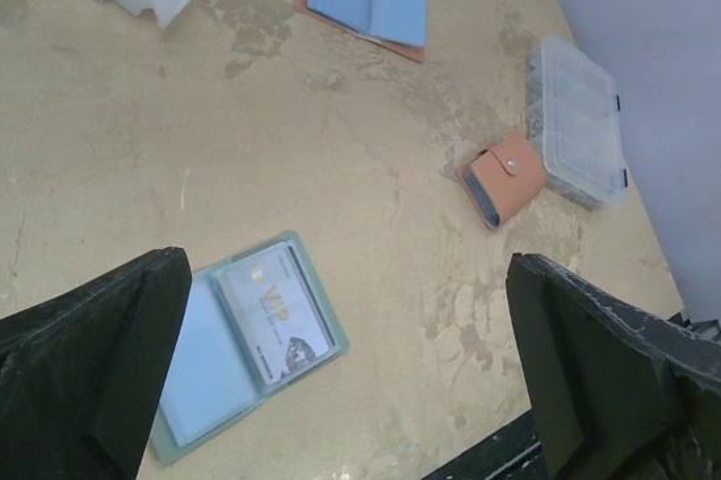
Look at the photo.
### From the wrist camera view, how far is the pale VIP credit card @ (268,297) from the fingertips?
around 289 mm

